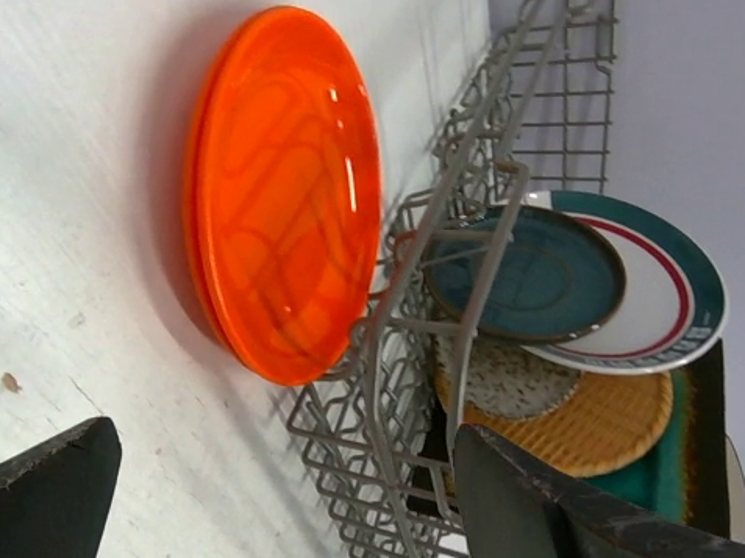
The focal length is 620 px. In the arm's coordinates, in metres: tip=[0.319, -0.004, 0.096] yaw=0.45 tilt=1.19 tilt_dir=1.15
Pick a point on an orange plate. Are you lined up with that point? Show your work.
Orange plate: at (288, 196)
Where the gripper would land if lowered vertically: (51, 391)
Offset right in the picture ~ 0.124 m
Offset up in the picture ~ 0.060 m
Picture right, in the arm's axes = (cos(yaw), sin(yaw)) = (cos(0.45), sin(0.45)) = (0.900, 0.435)
Picture up, in the arm's axes = (-sin(yaw), cos(yaw)) = (-0.435, 0.900)
Move = offset right * picture right + offset up * picture up = 0.124 * (0.900, 0.435) + 0.060 * (-0.435, 0.900) = (0.086, 0.108) m
Target = tip + move = (0.319, -0.004) + (0.086, 0.108) = (0.405, 0.104) m
Distance to move = sqrt(0.086**2 + 0.108**2) = 0.138 m
Lined up (within 0.02 m)? 0.138 >= 0.02, so no
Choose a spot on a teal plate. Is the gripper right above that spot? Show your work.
Teal plate: at (558, 289)
Where the gripper would land if lowered vertically: (51, 391)
Offset right in the picture ~ 0.341 m
Offset up in the picture ~ 0.001 m
Picture right, in the arm's axes = (cos(yaw), sin(yaw)) = (cos(0.45), sin(0.45)) = (0.900, 0.435)
Picture up, in the arm's axes = (-sin(yaw), cos(yaw)) = (-0.435, 0.900)
Move = offset right * picture right + offset up * picture up = 0.341 * (0.900, 0.435) + 0.001 * (-0.435, 0.900) = (0.306, 0.149) m
Target = tip + move = (0.319, -0.004) + (0.306, 0.149) = (0.625, 0.145) m
Distance to move = sqrt(0.306**2 + 0.149**2) = 0.340 m
Lined up (within 0.02 m)? 0.340 >= 0.02, so no
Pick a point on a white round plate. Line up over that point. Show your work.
White round plate: at (669, 321)
Where the gripper would land if lowered vertically: (51, 391)
Offset right in the picture ~ 0.402 m
Offset up in the picture ~ -0.024 m (measured in the arm's xy plane; from this camera angle, the point appears above the landing spot)
Picture right, in the arm's axes = (cos(yaw), sin(yaw)) = (cos(0.45), sin(0.45)) = (0.900, 0.435)
Picture up, in the arm's axes = (-sin(yaw), cos(yaw)) = (-0.435, 0.900)
Move = offset right * picture right + offset up * picture up = 0.402 * (0.900, 0.435) + (-0.024) * (-0.435, 0.900) = (0.372, 0.153) m
Target = tip + move = (0.319, -0.004) + (0.372, 0.153) = (0.691, 0.149) m
Distance to move = sqrt(0.372**2 + 0.153**2) = 0.402 m
Lined up already (within 0.02 m)? 0.402 >= 0.02, so no
